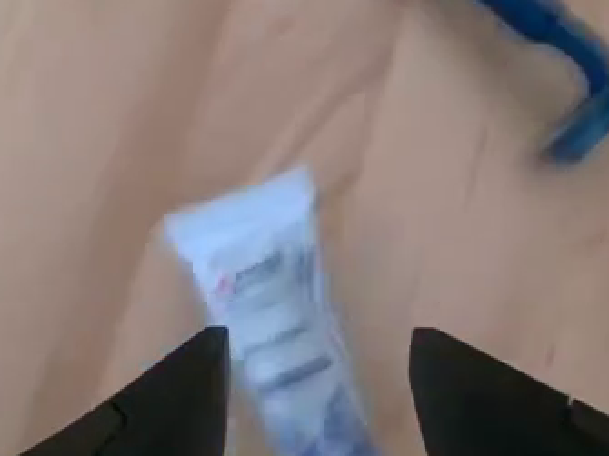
Mirror the photo across its vertical centre line. From the blue razor at x=524, y=24, which way is the small white toothpaste tube at x=293, y=386 now, right or left?
Answer: right
After turning the image a quarter turn counterclockwise, would the blue razor at x=524, y=24 sit below or above the small white toothpaste tube at x=293, y=386?
Answer: above
Using top-left origin pixel coordinates, which of the small white toothpaste tube at x=293, y=386 or the blue razor at x=524, y=24 has the maximum vertical coordinate?
Answer: the small white toothpaste tube
In standard image coordinates, where y grows downward, which of the blue razor at x=524, y=24 or the small white toothpaste tube at x=293, y=386 has the smaller y value?
Answer: the blue razor
